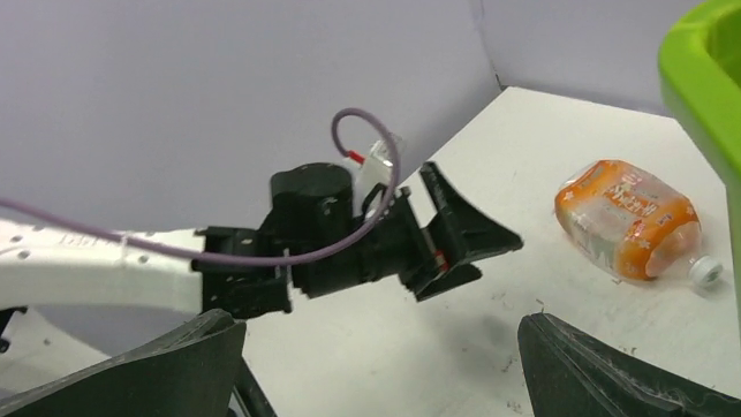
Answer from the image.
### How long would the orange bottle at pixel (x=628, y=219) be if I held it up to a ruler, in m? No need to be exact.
0.20

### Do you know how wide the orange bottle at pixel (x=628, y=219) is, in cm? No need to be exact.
11

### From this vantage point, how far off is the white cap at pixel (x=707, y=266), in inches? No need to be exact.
21

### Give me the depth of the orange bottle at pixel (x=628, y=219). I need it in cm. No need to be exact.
56

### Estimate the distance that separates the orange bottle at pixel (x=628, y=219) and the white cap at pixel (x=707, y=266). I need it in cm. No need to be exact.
10

